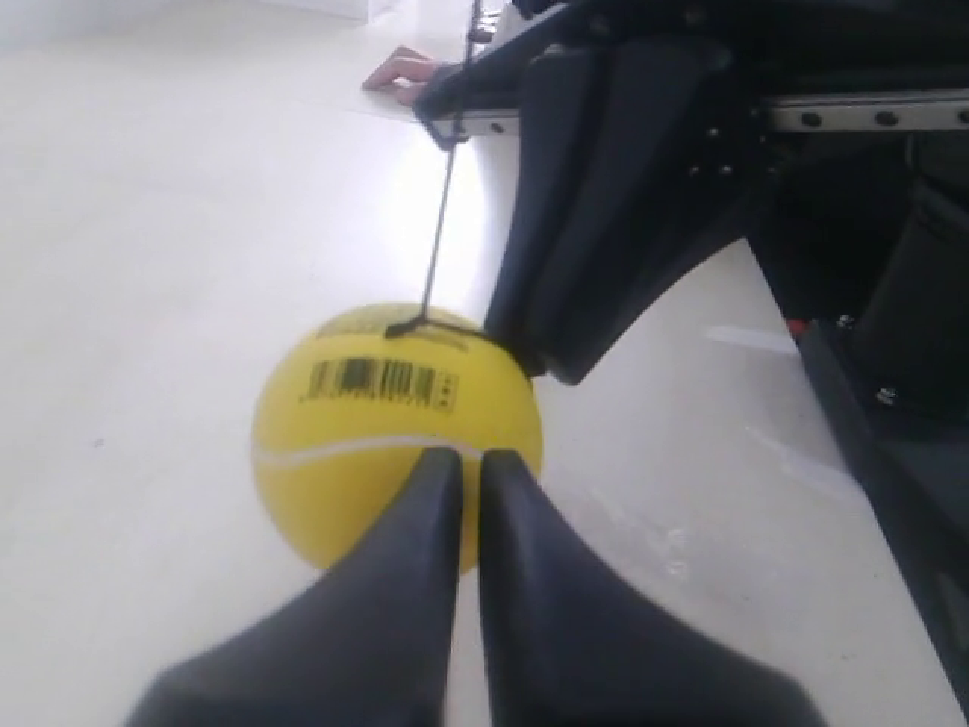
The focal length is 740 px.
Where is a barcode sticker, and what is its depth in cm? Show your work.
Pixel: (382, 379)
Endpoints: (311, 375), (456, 389)
Apparent span = √((456 − 311)² + (389 − 375)²) = 146 px
Real span ≈ 2.4 cm
Depth = focal length × real span ÷ apparent span = 740 × 2.4 ÷ 146 = 12.2 cm
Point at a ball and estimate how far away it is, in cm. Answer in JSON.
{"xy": [358, 400], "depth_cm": 11.7}
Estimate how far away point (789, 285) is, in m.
0.53
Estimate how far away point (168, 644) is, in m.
0.25
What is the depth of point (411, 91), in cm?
76.5
